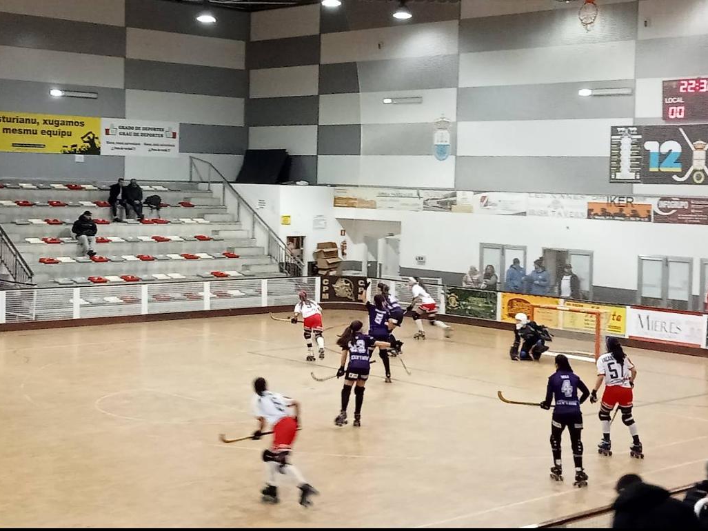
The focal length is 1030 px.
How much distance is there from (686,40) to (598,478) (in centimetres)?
1508

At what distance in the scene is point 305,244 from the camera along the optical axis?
34114 millimetres

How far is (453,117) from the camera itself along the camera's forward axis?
31040 millimetres

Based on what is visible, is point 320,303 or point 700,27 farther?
point 320,303

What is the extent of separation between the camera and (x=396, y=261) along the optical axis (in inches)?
1276

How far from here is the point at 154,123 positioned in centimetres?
3613

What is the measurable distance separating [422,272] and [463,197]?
2.71m

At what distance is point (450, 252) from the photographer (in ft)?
100

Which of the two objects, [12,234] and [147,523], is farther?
[12,234]

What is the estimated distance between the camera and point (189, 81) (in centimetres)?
3686

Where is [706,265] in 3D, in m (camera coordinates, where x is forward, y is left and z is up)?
(24.30, -8.34, -0.01)

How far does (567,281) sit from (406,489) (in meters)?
16.1

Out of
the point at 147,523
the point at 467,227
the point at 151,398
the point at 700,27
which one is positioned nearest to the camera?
the point at 147,523

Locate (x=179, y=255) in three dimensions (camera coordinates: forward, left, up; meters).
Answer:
(32.61, 5.55, 0.32)

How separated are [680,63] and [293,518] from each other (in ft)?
59.4

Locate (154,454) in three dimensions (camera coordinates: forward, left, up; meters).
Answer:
(13.88, 2.71, -2.56)

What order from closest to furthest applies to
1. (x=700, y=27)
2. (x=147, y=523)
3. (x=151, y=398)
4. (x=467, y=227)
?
(x=147, y=523)
(x=151, y=398)
(x=700, y=27)
(x=467, y=227)

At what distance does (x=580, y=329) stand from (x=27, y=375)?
13.1m

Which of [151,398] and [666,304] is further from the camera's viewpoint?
[666,304]

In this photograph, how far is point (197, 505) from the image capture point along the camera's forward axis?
1143cm

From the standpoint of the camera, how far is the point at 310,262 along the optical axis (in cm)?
3393

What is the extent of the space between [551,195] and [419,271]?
521 cm

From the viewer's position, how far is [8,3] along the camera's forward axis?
32.4m
